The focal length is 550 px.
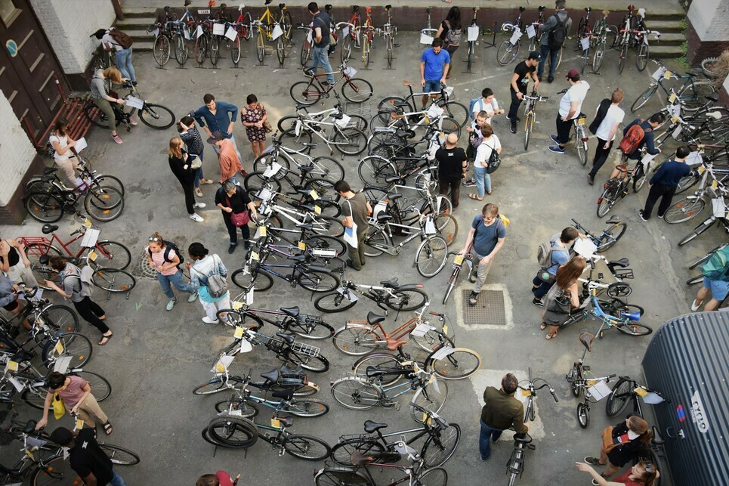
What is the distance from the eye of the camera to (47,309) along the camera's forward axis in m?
8.60

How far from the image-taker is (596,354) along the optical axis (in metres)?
8.59

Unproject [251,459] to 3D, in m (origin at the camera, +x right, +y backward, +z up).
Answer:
(-1.58, -7.64, -3.03)

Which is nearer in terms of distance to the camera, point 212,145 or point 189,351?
point 189,351

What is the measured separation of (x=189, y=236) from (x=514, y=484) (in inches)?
273

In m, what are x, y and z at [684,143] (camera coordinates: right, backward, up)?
(6.82, -11.67, 2.11)

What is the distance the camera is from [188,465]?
7625 millimetres

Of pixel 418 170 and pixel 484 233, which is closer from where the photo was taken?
pixel 484 233

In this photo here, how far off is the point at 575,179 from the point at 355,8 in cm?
689

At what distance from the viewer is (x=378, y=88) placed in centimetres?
1309

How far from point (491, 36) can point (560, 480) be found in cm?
1096

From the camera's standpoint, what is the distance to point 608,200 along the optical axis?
33.4 ft

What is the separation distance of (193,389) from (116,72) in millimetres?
6908

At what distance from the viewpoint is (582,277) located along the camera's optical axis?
9328 mm

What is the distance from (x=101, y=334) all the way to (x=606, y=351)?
819 centimetres

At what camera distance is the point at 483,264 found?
8.75 meters

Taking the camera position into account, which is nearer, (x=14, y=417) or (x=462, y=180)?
(x=14, y=417)

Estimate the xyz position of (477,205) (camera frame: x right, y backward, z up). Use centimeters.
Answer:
(220, -1069, 74)

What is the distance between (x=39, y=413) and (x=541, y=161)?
33.1 feet

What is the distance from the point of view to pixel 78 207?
10727 mm

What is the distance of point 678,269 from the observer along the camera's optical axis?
380 inches
